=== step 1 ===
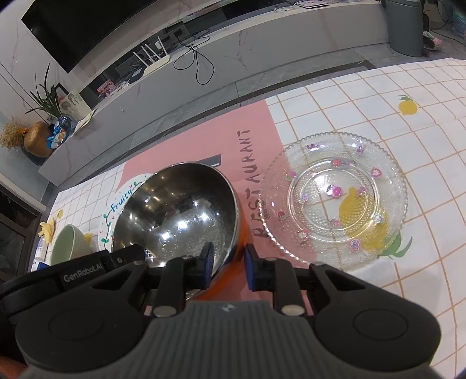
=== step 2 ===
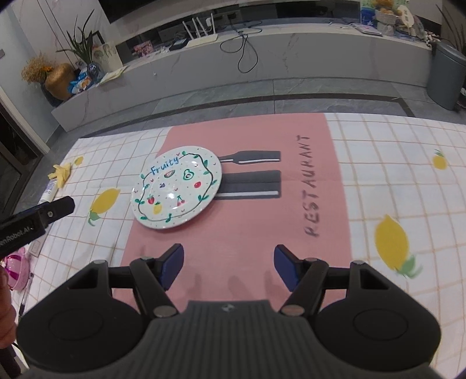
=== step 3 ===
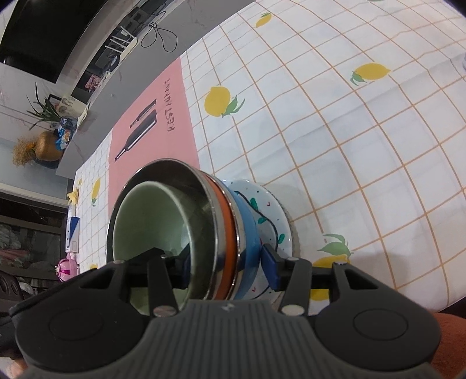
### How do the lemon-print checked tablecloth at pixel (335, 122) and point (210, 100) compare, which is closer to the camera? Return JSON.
{"result": "lemon-print checked tablecloth at pixel (335, 122)"}

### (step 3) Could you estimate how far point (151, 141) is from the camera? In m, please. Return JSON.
{"result_m": 0.4}

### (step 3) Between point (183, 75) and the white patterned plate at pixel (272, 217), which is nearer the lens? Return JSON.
{"result": "white patterned plate at pixel (272, 217)"}

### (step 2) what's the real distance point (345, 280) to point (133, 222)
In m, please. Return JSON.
{"result_m": 0.3}

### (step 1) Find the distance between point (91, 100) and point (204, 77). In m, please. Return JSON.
{"result_m": 1.0}

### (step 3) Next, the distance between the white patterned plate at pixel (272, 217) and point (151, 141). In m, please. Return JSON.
{"result_m": 0.3}

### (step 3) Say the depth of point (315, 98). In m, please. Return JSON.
{"result_m": 0.2}

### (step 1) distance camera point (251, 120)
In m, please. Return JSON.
{"result_m": 0.3}

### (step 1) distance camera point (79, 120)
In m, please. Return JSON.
{"result_m": 1.4}

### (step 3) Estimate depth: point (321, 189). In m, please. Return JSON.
{"result_m": 0.2}

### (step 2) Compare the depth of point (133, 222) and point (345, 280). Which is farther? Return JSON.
{"result": "point (133, 222)"}

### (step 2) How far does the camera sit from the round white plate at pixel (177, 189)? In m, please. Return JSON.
{"result_m": 0.3}

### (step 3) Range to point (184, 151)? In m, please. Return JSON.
{"result_m": 0.3}

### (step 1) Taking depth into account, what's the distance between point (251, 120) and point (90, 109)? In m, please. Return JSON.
{"result_m": 1.6}

